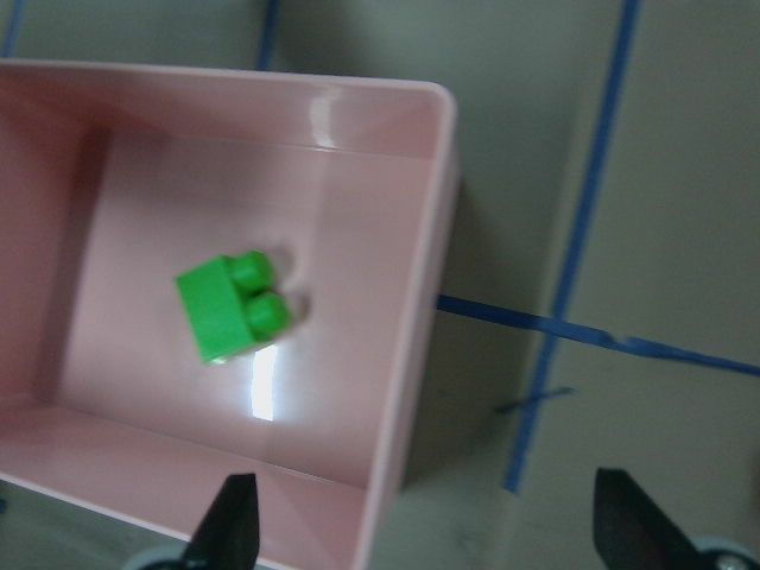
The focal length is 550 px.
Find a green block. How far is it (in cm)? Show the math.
Location: (233, 317)
Edges: (216, 258), (249, 346)
Apparent span = √((249 − 216)² + (346 − 258)²) = 94 px
Physical span ≈ 6.0 cm
Distance from the camera = focal length × physical span ÷ apparent span = 550 × 6.0 ÷ 94 = 35.1 cm
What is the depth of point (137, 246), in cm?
41.3
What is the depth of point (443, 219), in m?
0.307
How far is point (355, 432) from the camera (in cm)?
36.2
